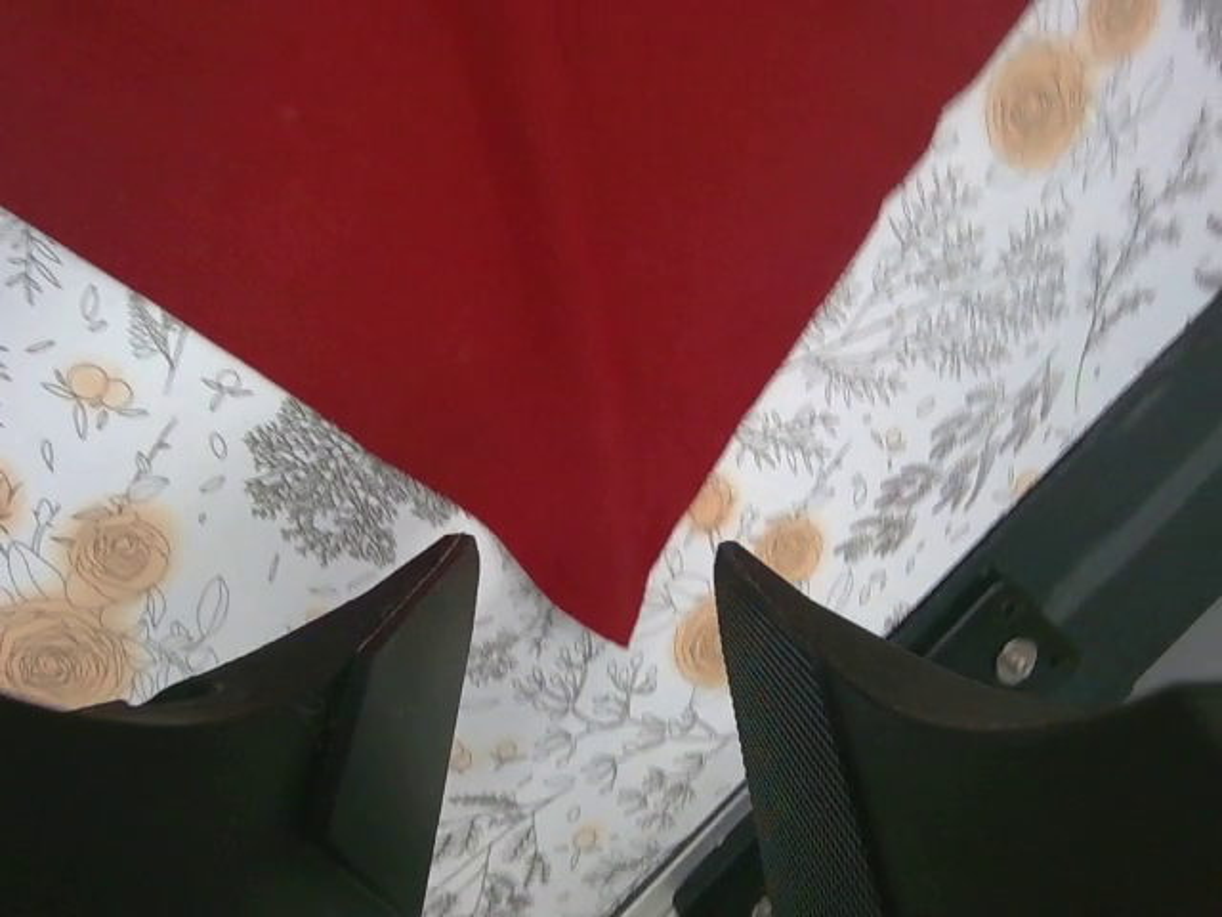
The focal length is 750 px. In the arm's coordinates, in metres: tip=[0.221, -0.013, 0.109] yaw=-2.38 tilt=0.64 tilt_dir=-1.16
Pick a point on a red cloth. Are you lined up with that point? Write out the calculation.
Red cloth: pixel (527, 237)
Going straight down, the gripper lands at: (519, 441)
Error right in the picture ≈ 0.004 m
Error up in the picture ≈ 0.062 m
Picture right, in the arm's axes = (cos(yaw), sin(yaw)) = (cos(-2.38), sin(-2.38)) = (-0.724, -0.690)
Picture up, in the arm's axes = (-sin(yaw), cos(yaw)) = (0.690, -0.724)
Move = error right × picture right + error up × picture up = 0.004 × (-0.724, -0.690) + 0.062 × (0.690, -0.724) = (0.040, -0.048) m
New position = tip + move = (0.221, -0.013) + (0.040, -0.048) = (0.261, -0.061) m
Distance to move = √(0.040² + (-0.048)²) = 0.062 m
Lined up (within 0.02 m)? 0.062 ≥ 0.02, so no
